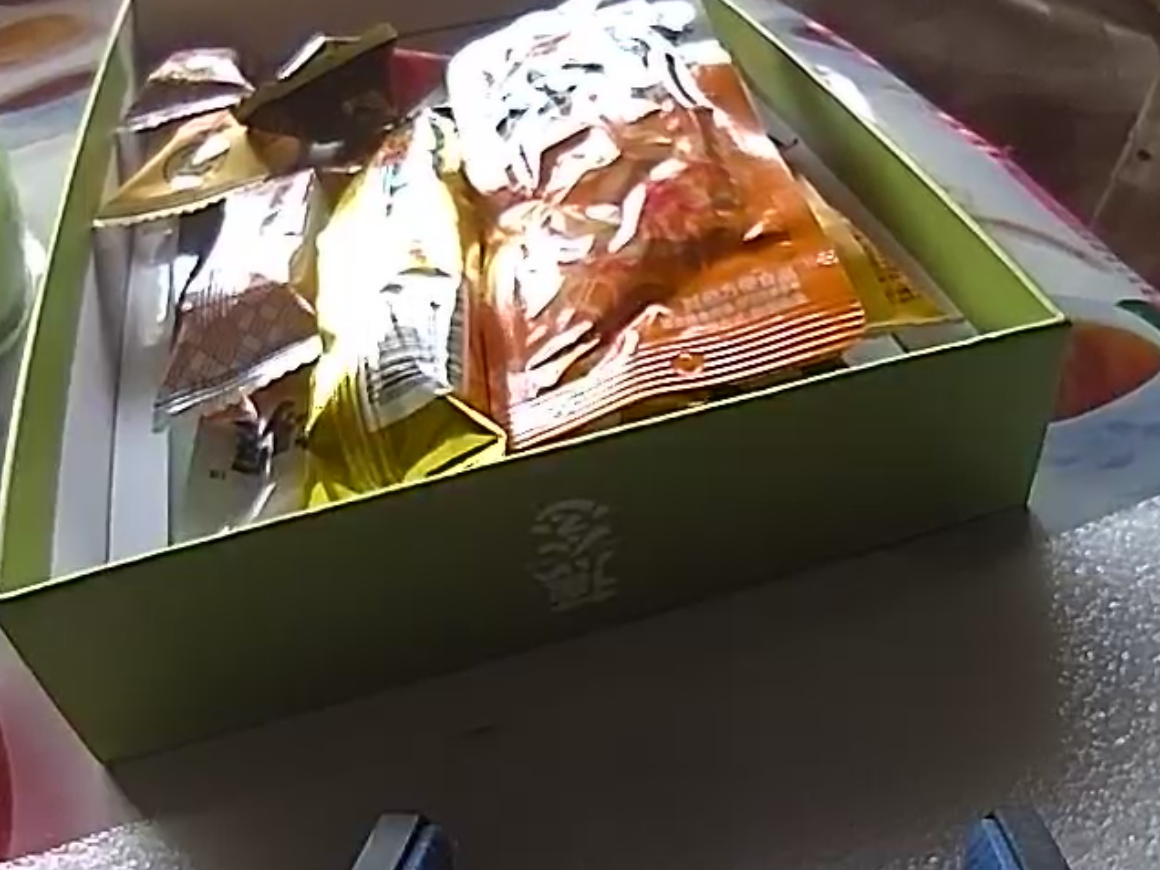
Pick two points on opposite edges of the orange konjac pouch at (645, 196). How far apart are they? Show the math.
True span ≈ 5.1 cm
Edges: (482, 243), (782, 158)
Span in pixels = √((782 − 482)² + (243 − 158)²) = 312 px
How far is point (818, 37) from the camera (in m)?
0.312
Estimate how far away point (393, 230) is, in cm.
17.4
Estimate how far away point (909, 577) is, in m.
0.160
